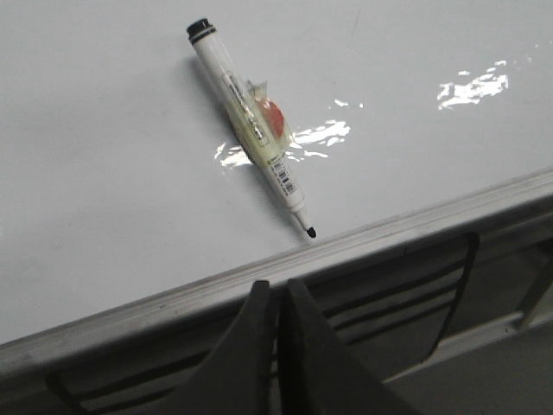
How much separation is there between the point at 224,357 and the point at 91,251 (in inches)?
7.90

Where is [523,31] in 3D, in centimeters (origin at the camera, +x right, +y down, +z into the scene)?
(16.3, -10.5, 28.5)

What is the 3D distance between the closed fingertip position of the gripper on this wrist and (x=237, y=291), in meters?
0.157

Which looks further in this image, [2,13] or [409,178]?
[409,178]

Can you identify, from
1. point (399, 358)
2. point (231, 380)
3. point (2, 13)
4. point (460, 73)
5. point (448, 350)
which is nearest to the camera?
point (231, 380)

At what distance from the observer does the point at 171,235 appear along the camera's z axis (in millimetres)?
258

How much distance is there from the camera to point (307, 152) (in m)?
0.266

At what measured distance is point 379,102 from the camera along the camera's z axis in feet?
0.887

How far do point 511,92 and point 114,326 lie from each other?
295mm

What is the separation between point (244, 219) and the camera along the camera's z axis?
0.265 metres

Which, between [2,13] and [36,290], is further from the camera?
[36,290]

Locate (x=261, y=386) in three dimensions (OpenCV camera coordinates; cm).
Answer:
(-0.2, 3.1, 6.8)

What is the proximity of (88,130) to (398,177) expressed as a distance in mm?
192

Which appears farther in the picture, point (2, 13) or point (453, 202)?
point (453, 202)

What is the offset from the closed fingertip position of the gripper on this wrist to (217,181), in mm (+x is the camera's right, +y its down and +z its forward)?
(-36, -38, 142)

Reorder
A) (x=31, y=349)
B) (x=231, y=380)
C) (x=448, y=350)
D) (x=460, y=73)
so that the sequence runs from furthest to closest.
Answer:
1. (x=448, y=350)
2. (x=460, y=73)
3. (x=31, y=349)
4. (x=231, y=380)

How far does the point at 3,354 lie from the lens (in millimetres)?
241

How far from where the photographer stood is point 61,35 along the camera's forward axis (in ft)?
0.760

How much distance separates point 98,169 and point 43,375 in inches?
5.31

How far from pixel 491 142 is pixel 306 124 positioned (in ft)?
0.429

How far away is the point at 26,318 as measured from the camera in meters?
0.248

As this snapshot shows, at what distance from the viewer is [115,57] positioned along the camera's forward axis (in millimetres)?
239

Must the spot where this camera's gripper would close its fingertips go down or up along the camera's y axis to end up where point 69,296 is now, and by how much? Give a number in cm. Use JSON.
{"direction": "down", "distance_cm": 2.9}

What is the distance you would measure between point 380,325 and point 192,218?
0.292 metres

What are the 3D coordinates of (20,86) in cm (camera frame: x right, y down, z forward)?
(-13.8, -5.6, 23.2)

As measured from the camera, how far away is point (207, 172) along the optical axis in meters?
0.256

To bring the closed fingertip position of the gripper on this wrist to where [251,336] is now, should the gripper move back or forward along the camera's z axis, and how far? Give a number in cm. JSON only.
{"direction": "back", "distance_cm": 3.4}
